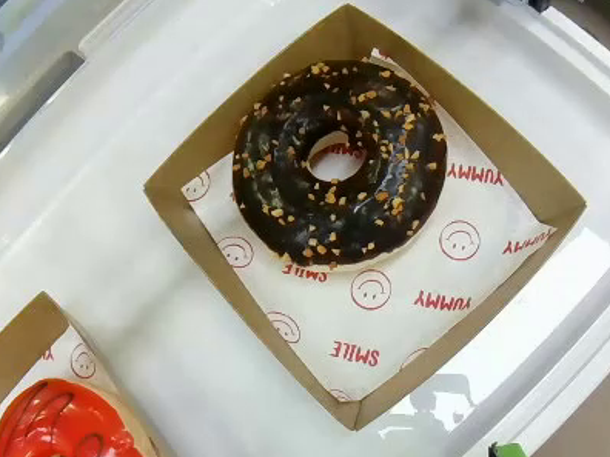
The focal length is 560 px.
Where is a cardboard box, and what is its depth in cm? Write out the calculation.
Position in the image: (345, 34)
Edge pixels: (240, 88), (480, 328)
Size in the image = sqrt((480 - 240)**2 + (328 - 88)**2) = 339 px
Physical size ~ 14.9 cm
Depth = focal length * physical size / size in the image = 560 * 14.9 / 339 = 24.6 cm
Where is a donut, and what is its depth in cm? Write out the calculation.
Position in the image: (315, 220)
Edge pixels: (233, 163), (444, 163)
Size in the image = 444 - 233 = 211 px
Physical size ~ 8.9 cm
Depth = focal length * physical size / size in the image = 560 * 8.9 / 211 = 23.6 cm
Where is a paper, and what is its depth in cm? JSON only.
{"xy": [71, 362], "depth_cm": 26.3}
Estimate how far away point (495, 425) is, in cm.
21.2
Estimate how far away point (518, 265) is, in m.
0.23
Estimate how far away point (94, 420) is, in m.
0.23
